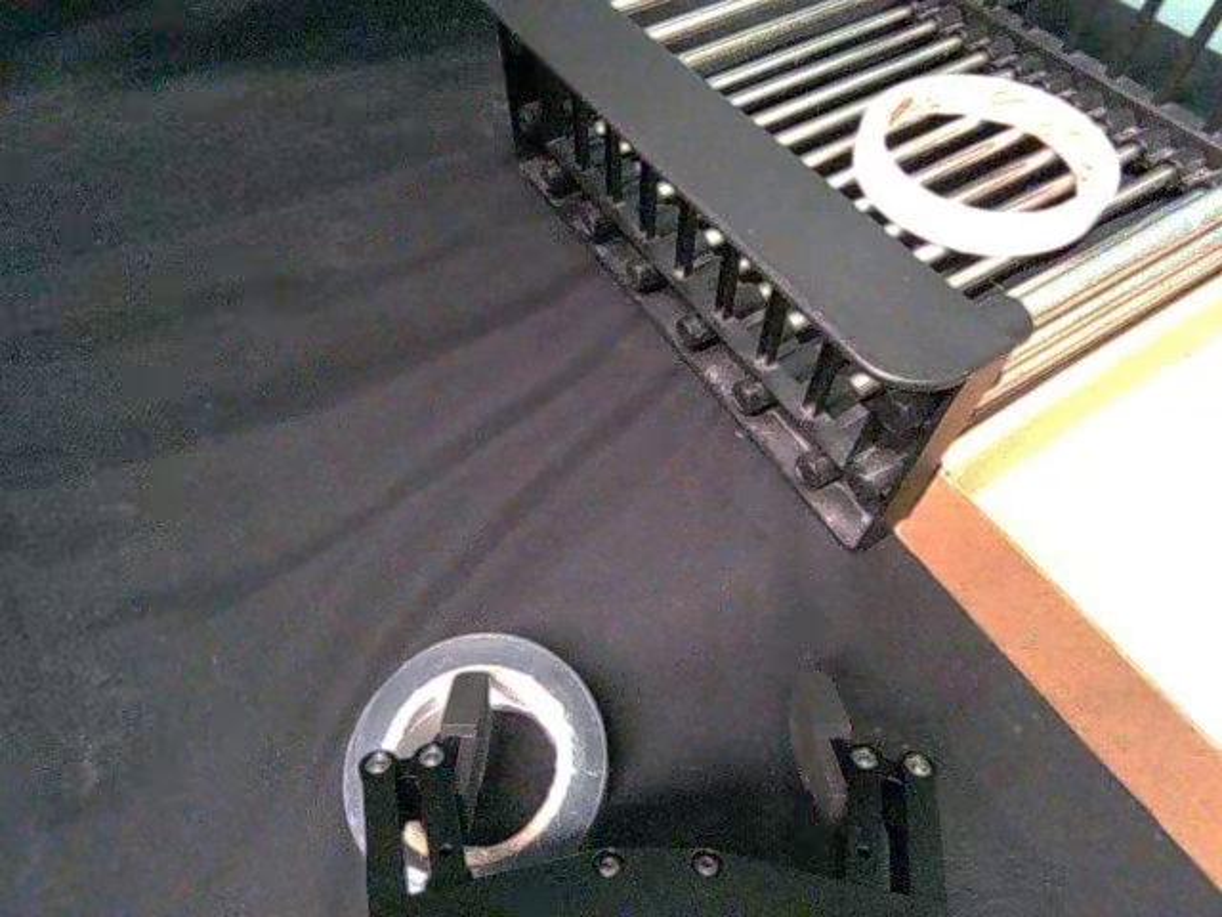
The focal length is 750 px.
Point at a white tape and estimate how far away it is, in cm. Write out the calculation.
Position in the image: (974, 230)
Endpoints: (862, 125), (1104, 206)
Apparent size = sqrt((1104 - 862)**2 + (206 - 125)**2) = 255 px
Real size ~ 9.1 cm
Depth = focal length * real size / apparent size = 750 * 9.1 / 255 = 26.8 cm
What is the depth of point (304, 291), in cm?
28.4
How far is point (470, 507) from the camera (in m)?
0.232
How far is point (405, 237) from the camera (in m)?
0.298
